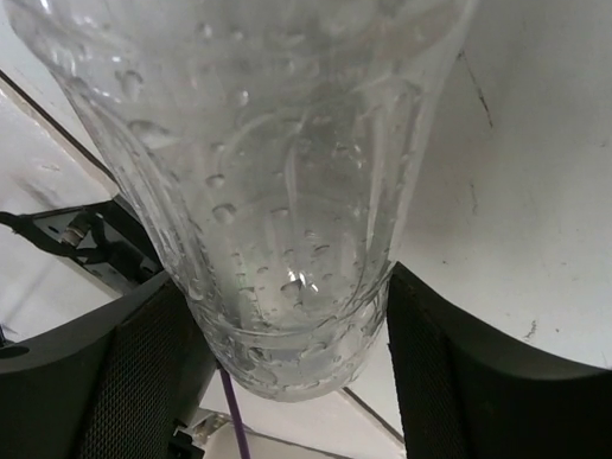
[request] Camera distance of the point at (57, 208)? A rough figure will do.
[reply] 10 in.
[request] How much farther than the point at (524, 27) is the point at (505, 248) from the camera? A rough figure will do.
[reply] 2 in.
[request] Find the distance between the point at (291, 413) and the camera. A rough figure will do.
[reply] 17 in.
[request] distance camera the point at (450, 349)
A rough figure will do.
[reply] 3 in.
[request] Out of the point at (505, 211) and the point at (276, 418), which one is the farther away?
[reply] The point at (276, 418).
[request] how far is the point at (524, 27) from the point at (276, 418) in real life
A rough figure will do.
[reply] 18 in.
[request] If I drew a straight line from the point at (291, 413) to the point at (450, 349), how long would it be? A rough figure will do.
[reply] 15 in.
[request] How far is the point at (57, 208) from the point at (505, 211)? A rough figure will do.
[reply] 9 in.
